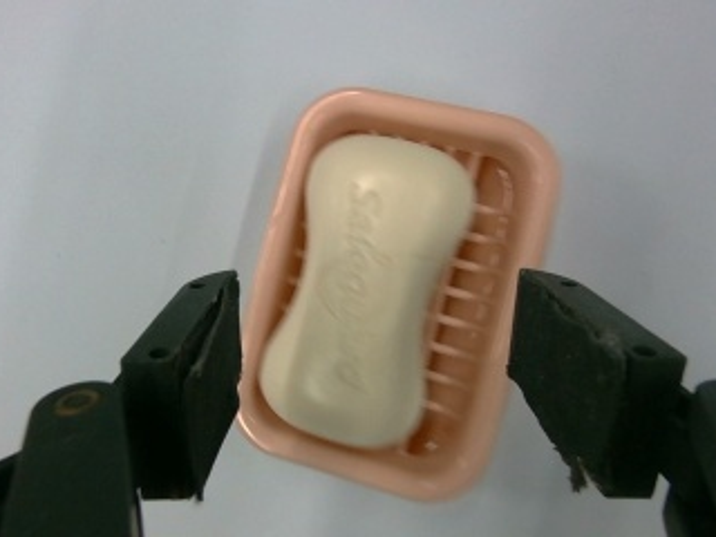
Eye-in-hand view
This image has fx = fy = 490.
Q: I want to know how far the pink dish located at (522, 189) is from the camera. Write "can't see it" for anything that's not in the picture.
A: 164 mm, roughly.
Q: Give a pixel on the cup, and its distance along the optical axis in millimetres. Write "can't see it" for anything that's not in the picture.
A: can't see it
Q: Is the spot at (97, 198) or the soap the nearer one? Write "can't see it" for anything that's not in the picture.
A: The nearer one is the soap.
